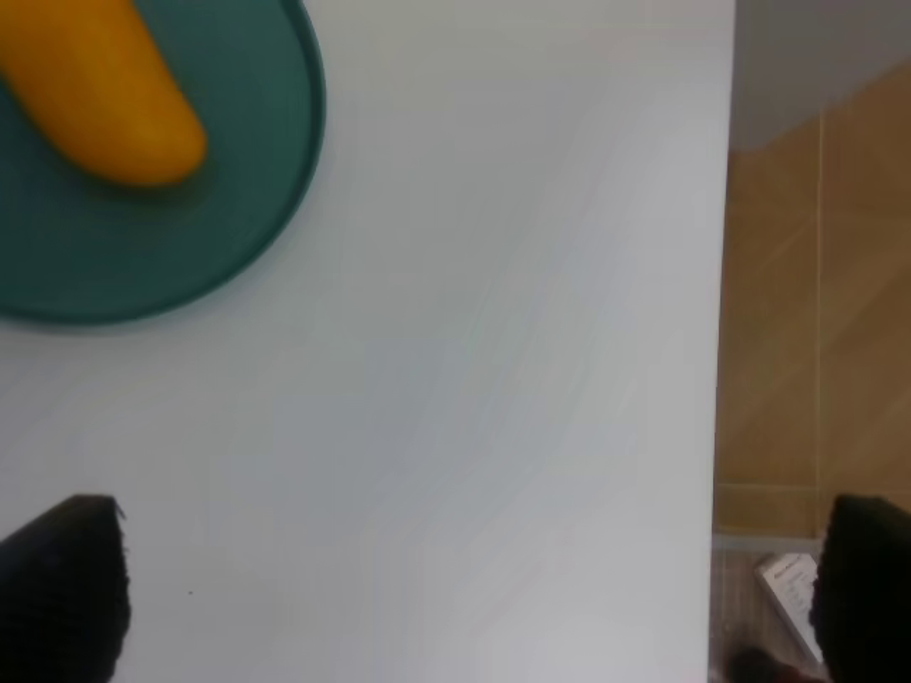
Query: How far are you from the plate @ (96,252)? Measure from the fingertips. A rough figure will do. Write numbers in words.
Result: thirty-six centimetres
